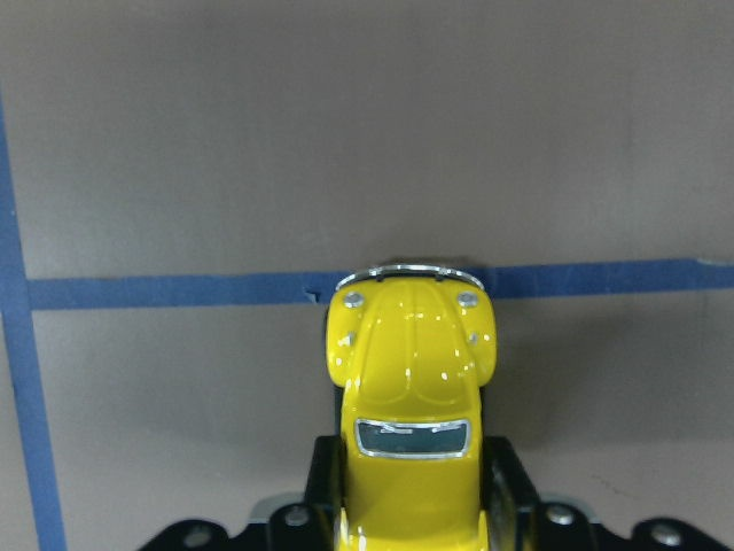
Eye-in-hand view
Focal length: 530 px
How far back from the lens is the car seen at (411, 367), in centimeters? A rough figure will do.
~14 centimeters

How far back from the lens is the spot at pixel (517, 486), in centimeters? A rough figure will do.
~12 centimeters

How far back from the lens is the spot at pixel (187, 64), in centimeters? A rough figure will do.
~16 centimeters

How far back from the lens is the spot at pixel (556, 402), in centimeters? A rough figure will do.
~17 centimeters

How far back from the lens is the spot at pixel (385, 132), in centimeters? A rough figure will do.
~16 centimeters

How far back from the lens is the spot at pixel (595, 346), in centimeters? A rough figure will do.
~17 centimeters

